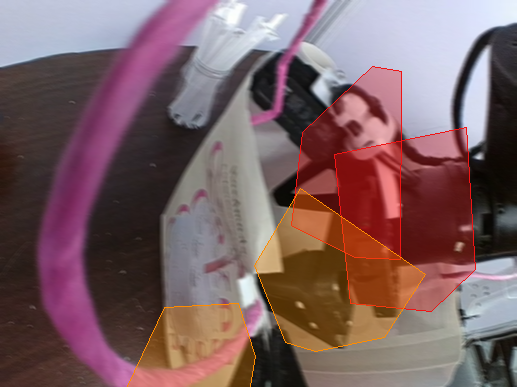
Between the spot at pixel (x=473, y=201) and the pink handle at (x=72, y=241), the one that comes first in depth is the spot at pixel (x=473, y=201).
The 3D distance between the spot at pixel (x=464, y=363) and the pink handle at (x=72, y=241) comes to 37.0 inches.
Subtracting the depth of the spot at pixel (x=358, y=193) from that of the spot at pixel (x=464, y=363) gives 15.7 inches.
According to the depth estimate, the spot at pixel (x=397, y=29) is 21.4 inches from the camera.
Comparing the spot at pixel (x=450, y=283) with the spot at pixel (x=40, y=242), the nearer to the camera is the spot at pixel (x=450, y=283).
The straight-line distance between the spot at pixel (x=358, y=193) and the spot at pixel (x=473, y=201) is 2.4 inches.
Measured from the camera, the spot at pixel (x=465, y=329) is 23.2 inches away.
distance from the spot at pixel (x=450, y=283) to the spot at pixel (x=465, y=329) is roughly 27.4 inches
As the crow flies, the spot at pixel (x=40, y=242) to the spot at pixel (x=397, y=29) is 32.7 inches.
